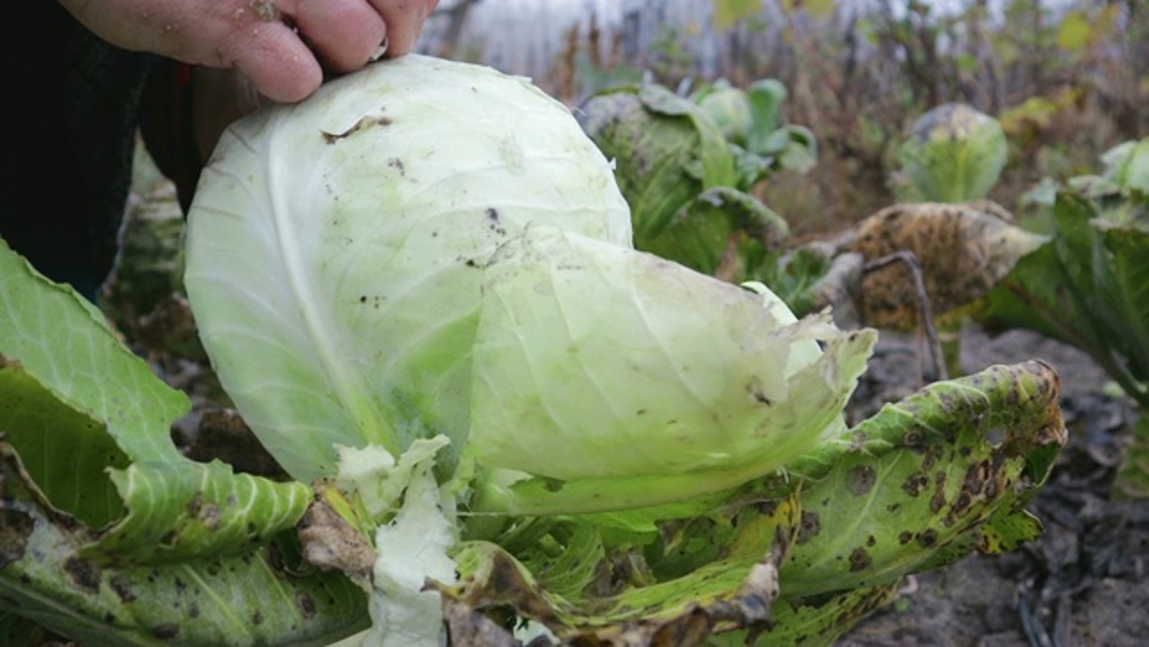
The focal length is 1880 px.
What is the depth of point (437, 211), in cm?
61.6
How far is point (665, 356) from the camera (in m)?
0.547
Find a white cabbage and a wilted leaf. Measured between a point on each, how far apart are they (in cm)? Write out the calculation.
White cabbage: at (487, 304), depth ≈ 57.1 cm
Wilted leaf: at (925, 480), depth ≈ 60.7 cm
Offset in the image plane ≈ 15.1 cm
Depth offset = 60.7 − 57.1 = 3.6 cm
Total distance = √(offset in the image plane² + depth offset²) = √(15.1² + 3.6²) = 15.5 cm
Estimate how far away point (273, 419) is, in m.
0.645
